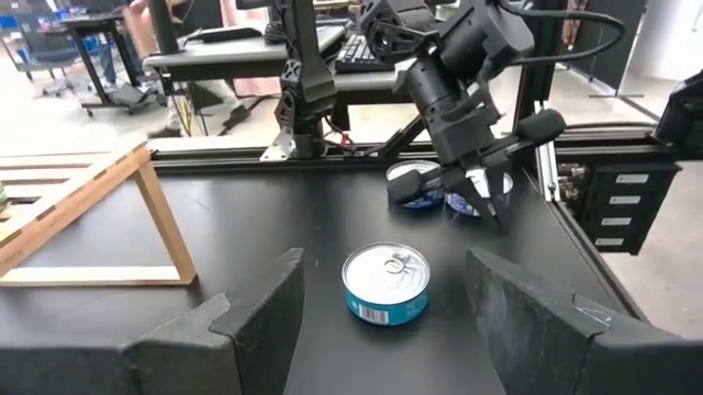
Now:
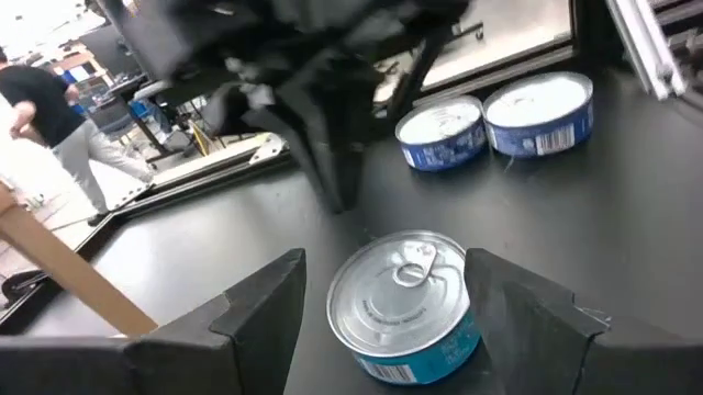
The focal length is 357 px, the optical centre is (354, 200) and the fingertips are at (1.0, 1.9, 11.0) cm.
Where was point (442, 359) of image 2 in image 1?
[404, 312]
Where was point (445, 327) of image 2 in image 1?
[410, 295]
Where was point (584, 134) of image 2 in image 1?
[502, 210]
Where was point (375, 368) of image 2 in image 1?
[366, 311]
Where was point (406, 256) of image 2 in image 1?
[392, 255]
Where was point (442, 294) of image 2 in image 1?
[410, 280]
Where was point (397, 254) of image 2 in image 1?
[385, 253]
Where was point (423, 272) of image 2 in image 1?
[400, 266]
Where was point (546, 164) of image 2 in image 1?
[476, 222]
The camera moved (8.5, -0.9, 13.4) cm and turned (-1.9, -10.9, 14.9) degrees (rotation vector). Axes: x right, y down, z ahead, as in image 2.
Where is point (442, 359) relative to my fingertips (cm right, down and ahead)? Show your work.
In image 1: (404, 312)
Lens distortion: small
Corrected for the turn = (404, 312) rotated by (1.9, 10.9, -14.9) degrees = (502, 279)
Shift in y = 279 - 359 = -80 px
Pixels from centre = 279 - 200 = 79 px
Depth = (focal length * move down - pixels from centre * move ahead) / shift = (357 * (-0.9) - 79 * 13.4) / (-80) = (-321.3 - 1058.6) / (-80) = -1379.9 / (-80) = 17.2 cm
Right of the camera = (x - centre x) * depth / focal length = (442 - 354) * 17.2 / 357 = 4.2 cm
Down from the camera = (y - centre y) * depth / focal length = (359 - 200) * 17.2 / 357 = 7.7 cm
Offset = (right, down, depth) - fingertips = (4.2, 7.7, 17.2) - (1.0, 1.9, 11.0) = (3.2, 5.8, 6.2) cm
Between the fingers? no
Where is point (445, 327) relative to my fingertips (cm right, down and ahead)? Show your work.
In image 1: (410, 295)
Lens distortion: small
Corrected for the turn = (410, 295) rotated by (1.9, 10.9, -14.9) degrees = (504, 260)
Shift in y = 260 - 327 = -67 px
Pixels from centre = 260 - 200 = 60 px
Depth = (focal length * move down - pixels from centre * move ahead) / shift = (357 * (-0.9) - 60 * 13.4) / (-67) = (-321.3 - 804) / (-67) = -1125.3 / (-67) = 16.8 cm
Right of the camera = (x - centre x) * depth / focal length = (445 - 354) * 16.8 / 357 = 4.3 cm
Down from the camera = (y - centre y) * depth / focal length = (327 - 200) * 16.8 / 357 = 6.0 cm
Offset = (right, down, depth) - fingertips = (4.3, 6.0, 16.8) - (1.0, 1.9, 11.0) = (3.3, 4.1, 5.8) cm
Between the fingers? no
